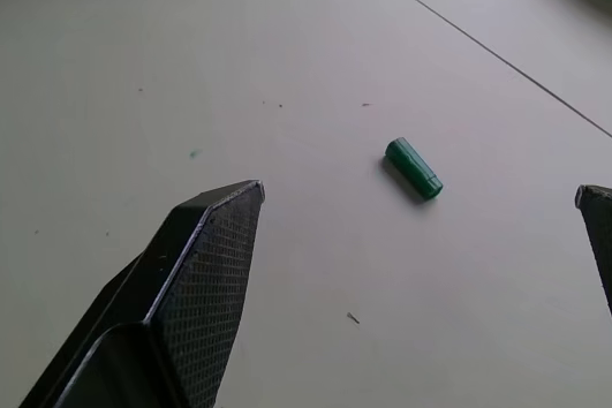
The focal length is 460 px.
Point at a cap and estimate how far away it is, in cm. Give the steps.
Pixel: (412, 167)
Endpoints: (390, 143), (437, 194)
Size in the image = √((437 − 390)² + (194 − 143)²) = 69 px
Real size ≈ 3.4 cm
Depth = focal length × real size / size in the image = 460 × 3.4 / 69 = 22.7 cm
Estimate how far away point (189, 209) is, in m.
0.076
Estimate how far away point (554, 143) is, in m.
0.252
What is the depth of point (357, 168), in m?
0.214
